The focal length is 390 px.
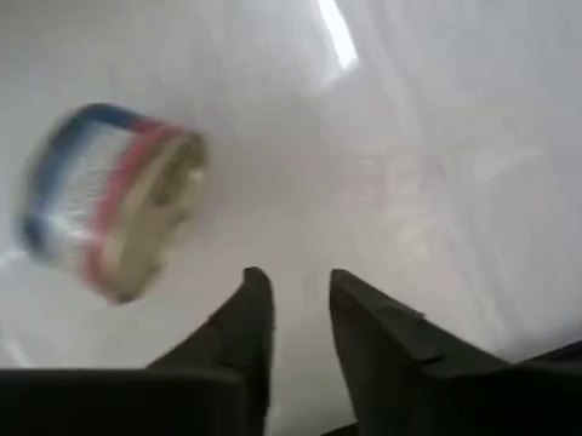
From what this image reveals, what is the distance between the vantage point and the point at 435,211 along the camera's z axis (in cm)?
21.8

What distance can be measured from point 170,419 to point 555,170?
0.238m

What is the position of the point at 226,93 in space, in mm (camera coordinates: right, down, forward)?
(-35, -66, 205)

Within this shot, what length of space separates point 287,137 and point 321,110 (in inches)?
0.89

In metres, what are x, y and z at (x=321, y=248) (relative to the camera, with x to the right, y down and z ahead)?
(0.017, 0.018, 0.224)

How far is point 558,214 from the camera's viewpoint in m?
0.218

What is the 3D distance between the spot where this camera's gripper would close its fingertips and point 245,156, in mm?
119

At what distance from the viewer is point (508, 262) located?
224 mm

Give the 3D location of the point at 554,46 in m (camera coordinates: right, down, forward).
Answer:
(0.131, -0.085, 0.200)

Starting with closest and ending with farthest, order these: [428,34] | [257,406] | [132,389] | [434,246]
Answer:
[132,389]
[257,406]
[428,34]
[434,246]

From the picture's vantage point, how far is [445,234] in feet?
0.726

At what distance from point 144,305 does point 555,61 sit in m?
0.260

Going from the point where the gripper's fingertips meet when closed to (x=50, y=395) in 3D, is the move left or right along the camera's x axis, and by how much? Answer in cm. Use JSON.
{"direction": "left", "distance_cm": 2.5}

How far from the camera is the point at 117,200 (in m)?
0.139

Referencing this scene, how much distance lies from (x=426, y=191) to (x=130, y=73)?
17.2cm

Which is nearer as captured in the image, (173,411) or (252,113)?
(173,411)

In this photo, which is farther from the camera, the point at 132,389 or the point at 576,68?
the point at 576,68

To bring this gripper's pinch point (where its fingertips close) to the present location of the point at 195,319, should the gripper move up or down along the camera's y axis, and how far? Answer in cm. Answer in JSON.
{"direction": "down", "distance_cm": 4.3}

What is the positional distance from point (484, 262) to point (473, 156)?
0.060 meters

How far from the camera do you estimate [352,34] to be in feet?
0.652

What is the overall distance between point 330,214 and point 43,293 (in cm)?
18.2

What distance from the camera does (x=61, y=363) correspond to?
0.241 meters

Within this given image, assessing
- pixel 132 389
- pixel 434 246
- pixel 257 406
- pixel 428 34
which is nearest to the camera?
pixel 132 389

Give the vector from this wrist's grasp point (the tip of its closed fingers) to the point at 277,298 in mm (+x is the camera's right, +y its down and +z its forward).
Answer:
(-13, 29, 121)

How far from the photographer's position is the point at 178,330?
0.773 feet

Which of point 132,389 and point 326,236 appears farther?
point 326,236

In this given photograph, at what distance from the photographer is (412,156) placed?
8.35 inches
